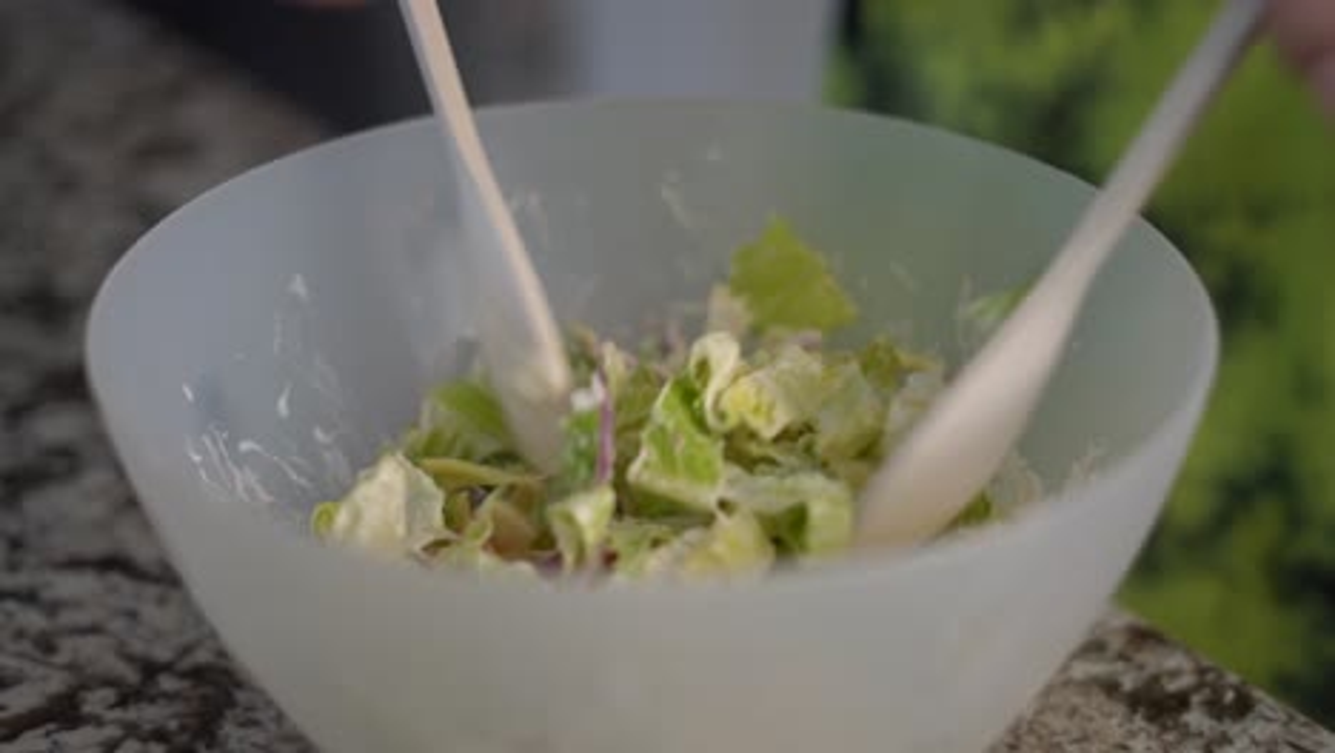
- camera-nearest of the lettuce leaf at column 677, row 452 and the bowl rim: The bowl rim
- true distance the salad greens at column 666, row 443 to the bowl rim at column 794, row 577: 14.2 centimetres
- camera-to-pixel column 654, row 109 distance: 80.3 centimetres
